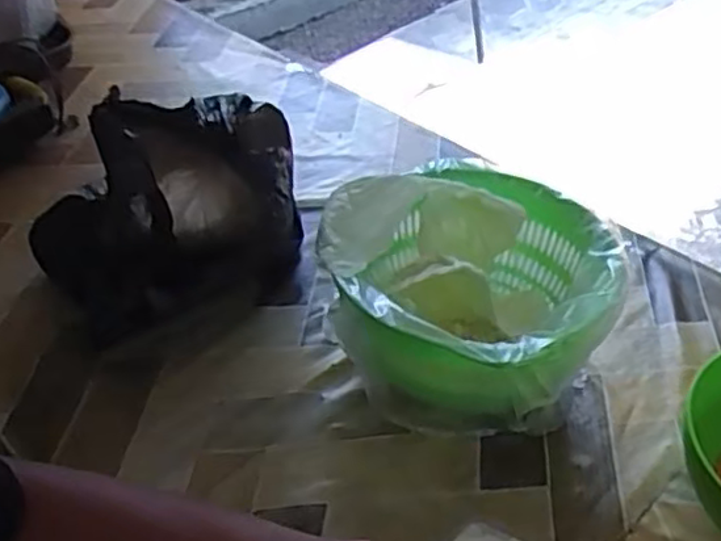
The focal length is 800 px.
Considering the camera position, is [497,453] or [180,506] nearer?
[180,506]

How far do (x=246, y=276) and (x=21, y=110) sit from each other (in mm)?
397

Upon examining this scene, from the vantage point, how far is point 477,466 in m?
0.60

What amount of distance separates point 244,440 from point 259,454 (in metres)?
0.02

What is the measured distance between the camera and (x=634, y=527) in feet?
1.83

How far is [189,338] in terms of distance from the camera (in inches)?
27.41

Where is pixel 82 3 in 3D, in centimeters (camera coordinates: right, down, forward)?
(-43.1, -41.4, 125.0)

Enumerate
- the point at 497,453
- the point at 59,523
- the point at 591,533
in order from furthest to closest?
the point at 497,453, the point at 591,533, the point at 59,523

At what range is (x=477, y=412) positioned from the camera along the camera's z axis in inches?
23.45

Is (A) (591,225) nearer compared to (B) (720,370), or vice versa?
(B) (720,370)

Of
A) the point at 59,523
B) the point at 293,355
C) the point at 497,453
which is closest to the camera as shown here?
the point at 59,523

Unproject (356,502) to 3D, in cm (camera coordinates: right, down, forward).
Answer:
(-0.3, 16.7, 57.3)

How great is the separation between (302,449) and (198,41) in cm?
73.9

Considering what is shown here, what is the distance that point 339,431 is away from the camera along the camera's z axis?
2.038 ft

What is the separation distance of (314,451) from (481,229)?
23.6 centimetres

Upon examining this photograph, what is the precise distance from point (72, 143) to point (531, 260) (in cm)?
55.5

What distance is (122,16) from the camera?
4.064ft

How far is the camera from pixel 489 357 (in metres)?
0.53

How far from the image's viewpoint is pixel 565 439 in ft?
2.03

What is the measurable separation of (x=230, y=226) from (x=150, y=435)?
0.19m

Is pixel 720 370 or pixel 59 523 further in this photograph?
pixel 720 370

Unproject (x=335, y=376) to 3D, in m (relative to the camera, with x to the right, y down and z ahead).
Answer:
(-0.020, 0.088, 0.662)

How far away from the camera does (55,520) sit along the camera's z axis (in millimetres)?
432
